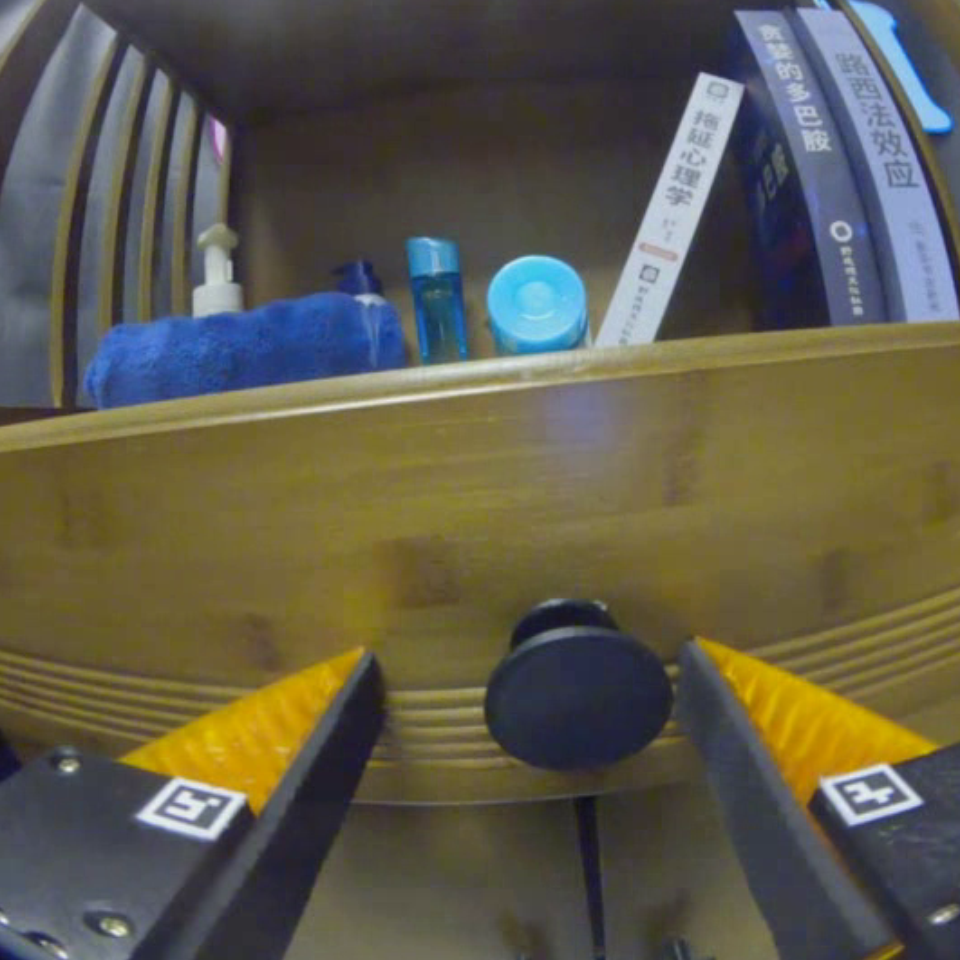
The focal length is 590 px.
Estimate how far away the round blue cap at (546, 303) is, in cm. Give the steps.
Physical size ≈ 3.1 cm
Endpoints: (487, 308), (586, 300)
Apparent size = √((586 - 487)² + (308 - 300)²) = 99 px
Depth = focal length × physical size / apparent size = 590 × 3.1 / 99 = 18.5 cm
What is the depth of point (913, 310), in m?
0.257
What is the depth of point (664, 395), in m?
0.157
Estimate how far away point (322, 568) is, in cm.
15.9
